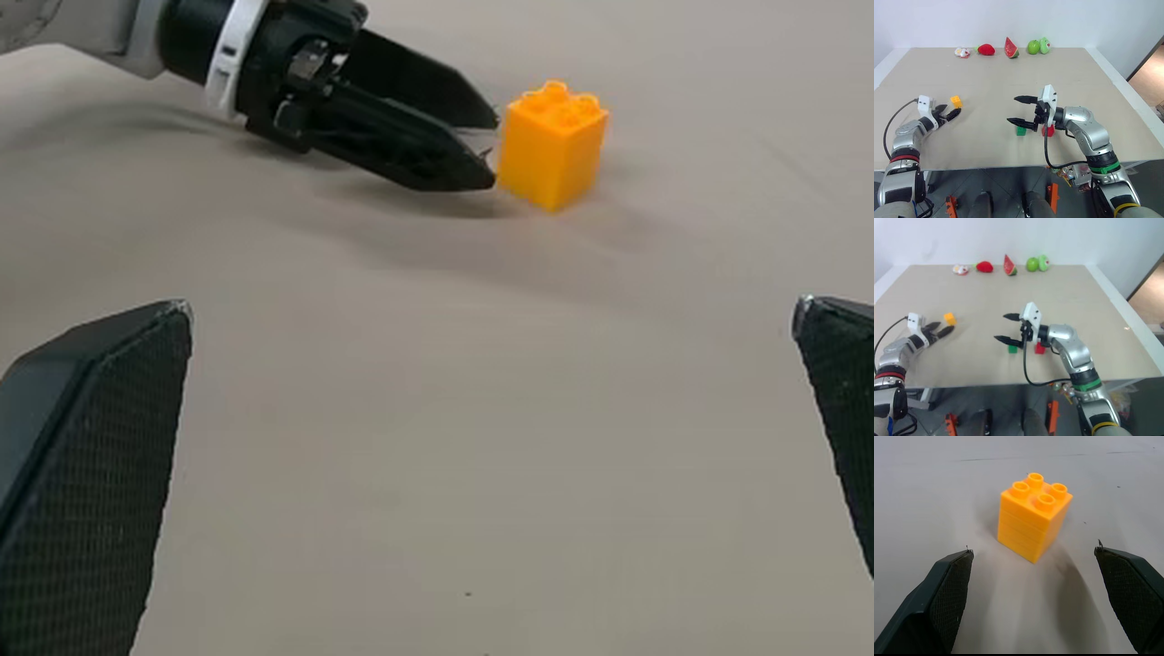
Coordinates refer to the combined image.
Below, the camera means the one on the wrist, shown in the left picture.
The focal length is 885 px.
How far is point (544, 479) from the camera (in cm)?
24.5
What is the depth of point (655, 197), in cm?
37.7
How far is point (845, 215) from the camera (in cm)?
37.9
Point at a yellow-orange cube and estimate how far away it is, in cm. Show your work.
Pixel: (554, 144)
Edge pixels: (534, 204), (565, 82)
Span in pixels = sqrt((565 - 534)^2 + (204 - 82)^2) = 126 px
Real span ≈ 5.2 cm
Depth = focal length * real span / span in pixels = 885 * 5.2 / 126 = 36.5 cm
